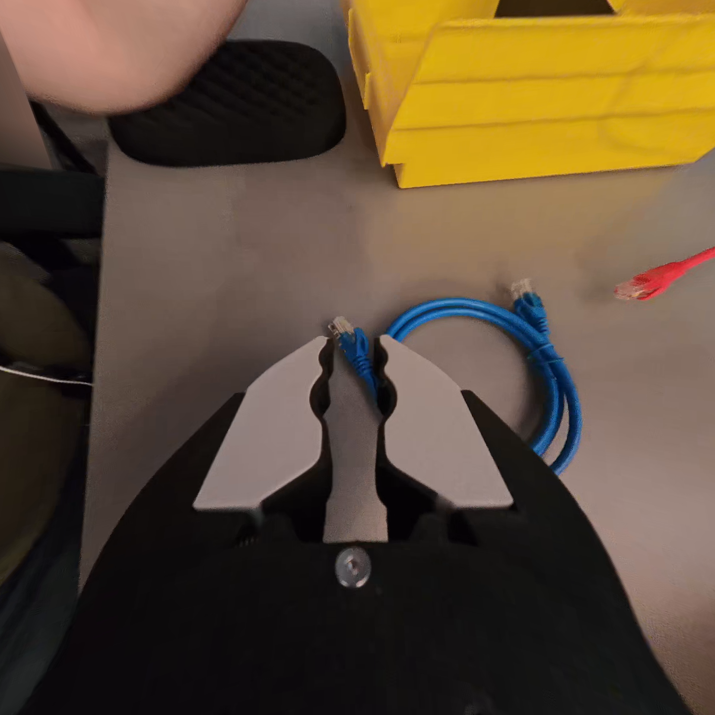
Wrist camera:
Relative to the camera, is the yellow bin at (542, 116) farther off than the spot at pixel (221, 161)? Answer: nope
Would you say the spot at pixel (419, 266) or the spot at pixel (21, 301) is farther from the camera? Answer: spot at pixel (21, 301)
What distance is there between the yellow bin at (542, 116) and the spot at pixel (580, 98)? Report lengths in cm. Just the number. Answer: 2.0
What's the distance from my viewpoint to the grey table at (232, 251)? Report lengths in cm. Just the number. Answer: 21.0
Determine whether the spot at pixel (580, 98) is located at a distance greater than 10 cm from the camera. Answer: yep
